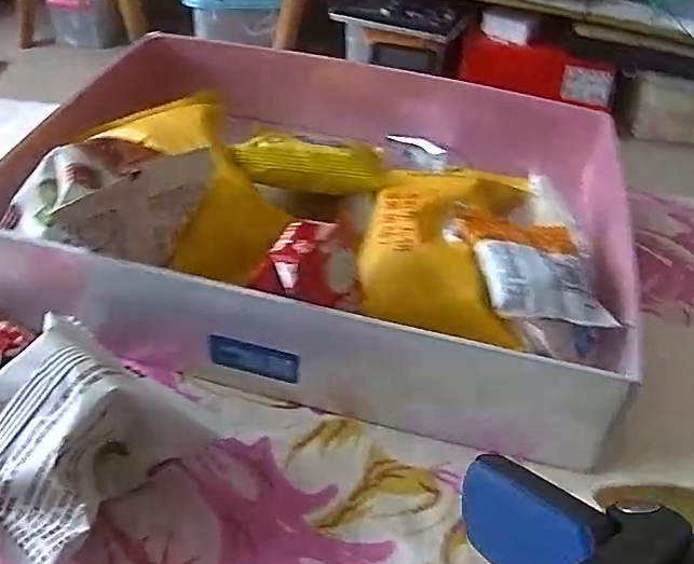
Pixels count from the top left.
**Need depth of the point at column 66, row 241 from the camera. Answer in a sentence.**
The camera's distance to the point at column 66, row 241 comes out to 11 in.

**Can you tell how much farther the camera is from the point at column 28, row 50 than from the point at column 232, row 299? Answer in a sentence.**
From the camera, the point at column 28, row 50 is more distant than the point at column 232, row 299 by 39 in.

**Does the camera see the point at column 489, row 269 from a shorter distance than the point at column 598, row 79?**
yep

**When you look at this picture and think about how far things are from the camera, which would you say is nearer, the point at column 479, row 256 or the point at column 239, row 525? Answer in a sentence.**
Between the point at column 239, row 525 and the point at column 479, row 256, the nearer to the camera turns out to be the point at column 239, row 525.

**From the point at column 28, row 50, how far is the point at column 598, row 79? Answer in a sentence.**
Measured point to point, the point at column 28, row 50 and the point at column 598, row 79 are 36 in apart.

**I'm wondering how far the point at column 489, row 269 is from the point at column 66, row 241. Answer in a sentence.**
The distance separating the point at column 66, row 241 and the point at column 489, row 269 is roughly 6 in.

